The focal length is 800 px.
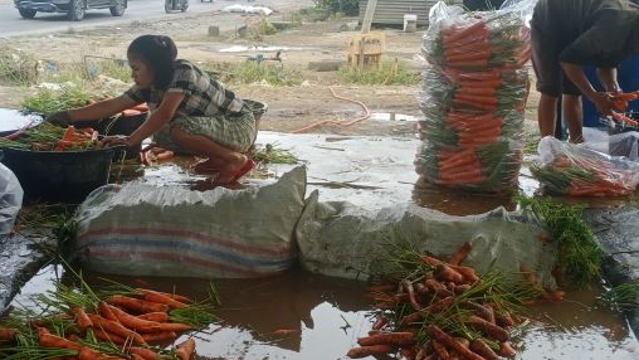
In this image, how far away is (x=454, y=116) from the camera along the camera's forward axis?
5.84m

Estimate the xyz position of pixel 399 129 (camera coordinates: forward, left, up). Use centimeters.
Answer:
(854, -84, 54)

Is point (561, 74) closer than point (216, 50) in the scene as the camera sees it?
Yes

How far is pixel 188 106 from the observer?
5.81 m

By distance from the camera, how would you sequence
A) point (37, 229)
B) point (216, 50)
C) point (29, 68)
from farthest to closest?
1. point (216, 50)
2. point (29, 68)
3. point (37, 229)

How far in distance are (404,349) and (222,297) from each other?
3.34 ft

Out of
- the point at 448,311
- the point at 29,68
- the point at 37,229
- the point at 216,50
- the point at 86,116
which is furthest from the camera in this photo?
the point at 216,50

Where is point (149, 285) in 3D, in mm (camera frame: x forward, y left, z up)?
(4190, 898, -553)

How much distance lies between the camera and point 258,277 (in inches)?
168

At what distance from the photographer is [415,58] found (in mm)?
6466

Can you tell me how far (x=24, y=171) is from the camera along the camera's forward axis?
5242mm

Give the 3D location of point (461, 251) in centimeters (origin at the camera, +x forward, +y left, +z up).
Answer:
(415, -73, -37)

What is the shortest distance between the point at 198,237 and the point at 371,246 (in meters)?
0.92

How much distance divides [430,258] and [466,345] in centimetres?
72

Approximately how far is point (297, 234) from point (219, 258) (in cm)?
44

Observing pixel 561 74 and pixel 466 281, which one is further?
pixel 561 74

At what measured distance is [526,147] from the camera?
7.52 metres

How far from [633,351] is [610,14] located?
321 centimetres

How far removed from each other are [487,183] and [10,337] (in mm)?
3709

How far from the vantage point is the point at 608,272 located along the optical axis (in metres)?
4.51

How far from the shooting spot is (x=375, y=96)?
10906 mm

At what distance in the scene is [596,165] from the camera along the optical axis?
19.3 ft
